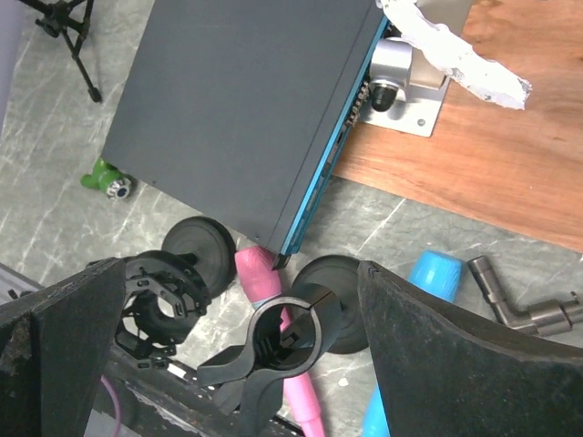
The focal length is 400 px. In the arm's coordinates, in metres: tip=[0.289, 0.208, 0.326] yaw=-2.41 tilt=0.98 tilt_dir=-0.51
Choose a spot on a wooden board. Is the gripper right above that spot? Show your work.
Wooden board: at (527, 170)
Going straight down, the gripper lands at: (376, 244)
Gap right in the image ≈ 0.140 m
Gap up in the image ≈ 0.071 m
Image right, in the arm's axes = (cos(yaw), sin(yaw)) = (cos(-2.41), sin(-2.41)) = (-0.744, -0.668)
Image up, in the arm's axes = (-sin(yaw), cos(yaw)) = (0.668, -0.744)
Move = gap right × image right + gap up × image up = 0.140 × (-0.744, -0.668) + 0.071 × (0.668, -0.744) = (-0.057, -0.146) m
Goal = tip + move = (0.289, 0.208) + (-0.057, -0.146) = (0.232, 0.062) m
Distance to move = √((-0.057)² + (-0.146)²) = 0.157 m
Lined up (within 0.02 m)? 0.157 ≥ 0.02, so no
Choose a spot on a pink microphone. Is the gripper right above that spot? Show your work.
Pink microphone: at (260, 278)
Going straight down, the gripper lands at: (376, 244)
Gap right in the image ≈ -0.120 m
Gap up in the image ≈ -0.038 m
Image right, in the arm's axes = (cos(yaw), sin(yaw)) = (cos(-2.41), sin(-2.41)) = (-0.744, -0.668)
Image up, in the arm's axes = (-sin(yaw), cos(yaw)) = (0.668, -0.744)
Move = gap right × image right + gap up × image up = -0.120 × (-0.744, -0.668) + (-0.038) × (0.668, -0.744) = (0.064, 0.108) m
Goal = tip + move = (0.289, 0.208) + (0.064, 0.108) = (0.353, 0.316) m
Distance to move = √(0.064² + 0.108²) = 0.126 m
Lined up (within 0.02 m)? 0.126 ≥ 0.02, so no
